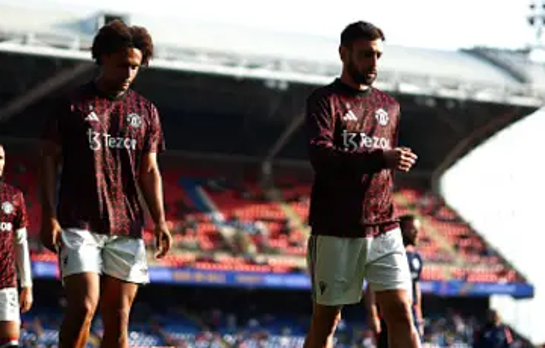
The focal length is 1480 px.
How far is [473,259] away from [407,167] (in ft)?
129

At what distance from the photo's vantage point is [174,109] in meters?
45.4

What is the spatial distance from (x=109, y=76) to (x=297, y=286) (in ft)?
110

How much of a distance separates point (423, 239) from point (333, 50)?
665cm

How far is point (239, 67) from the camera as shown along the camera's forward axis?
131ft

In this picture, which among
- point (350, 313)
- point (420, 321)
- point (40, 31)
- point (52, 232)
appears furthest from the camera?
point (350, 313)

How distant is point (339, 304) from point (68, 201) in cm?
171

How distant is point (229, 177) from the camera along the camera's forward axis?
152 ft

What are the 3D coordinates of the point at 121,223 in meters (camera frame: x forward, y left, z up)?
(8.77, 0.89, -0.29)

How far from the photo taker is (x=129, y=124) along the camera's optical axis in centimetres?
895

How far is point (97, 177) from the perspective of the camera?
874cm

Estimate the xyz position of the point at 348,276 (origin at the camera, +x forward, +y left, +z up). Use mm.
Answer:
(8695, -445, -596)

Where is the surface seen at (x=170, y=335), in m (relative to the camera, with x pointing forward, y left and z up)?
(40.21, 2.77, -4.37)

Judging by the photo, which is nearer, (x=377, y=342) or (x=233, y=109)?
(x=377, y=342)

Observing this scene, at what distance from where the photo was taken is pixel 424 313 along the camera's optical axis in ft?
152

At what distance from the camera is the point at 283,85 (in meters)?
41.5

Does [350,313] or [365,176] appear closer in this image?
[365,176]

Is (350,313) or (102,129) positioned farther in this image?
(350,313)

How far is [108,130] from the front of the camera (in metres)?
8.86

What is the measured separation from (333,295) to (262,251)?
3454cm

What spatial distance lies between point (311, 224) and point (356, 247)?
0.36 metres

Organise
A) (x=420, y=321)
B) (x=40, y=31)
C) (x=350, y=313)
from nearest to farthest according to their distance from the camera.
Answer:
(x=420, y=321), (x=40, y=31), (x=350, y=313)

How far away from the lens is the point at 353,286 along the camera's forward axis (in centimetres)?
874
